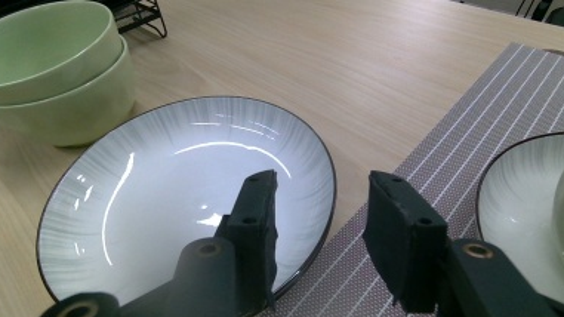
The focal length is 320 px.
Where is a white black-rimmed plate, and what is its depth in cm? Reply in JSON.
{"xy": [181, 193], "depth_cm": 23.1}
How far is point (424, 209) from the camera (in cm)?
7.8
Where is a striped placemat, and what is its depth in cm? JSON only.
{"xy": [455, 134], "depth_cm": 27.2}
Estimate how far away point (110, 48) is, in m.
0.247
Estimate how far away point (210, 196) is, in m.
0.227
